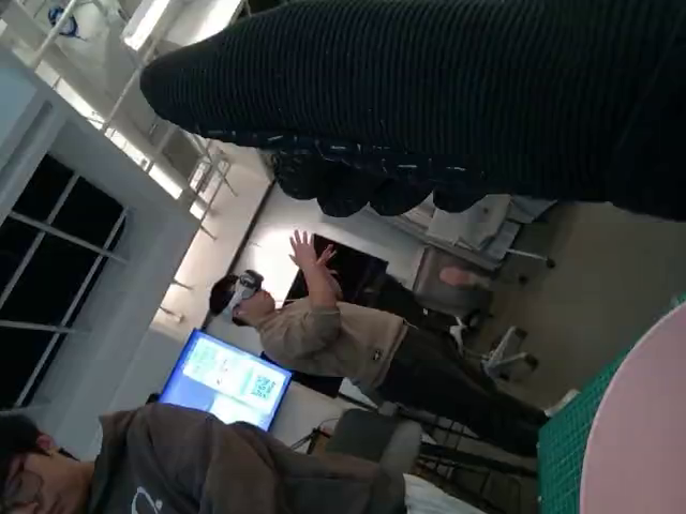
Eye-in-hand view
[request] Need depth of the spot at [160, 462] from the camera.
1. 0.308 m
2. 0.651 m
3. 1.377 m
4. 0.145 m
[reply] 2
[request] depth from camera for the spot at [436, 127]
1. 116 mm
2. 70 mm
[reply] 2
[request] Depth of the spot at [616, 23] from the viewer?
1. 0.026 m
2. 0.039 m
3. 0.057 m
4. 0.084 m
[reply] 3
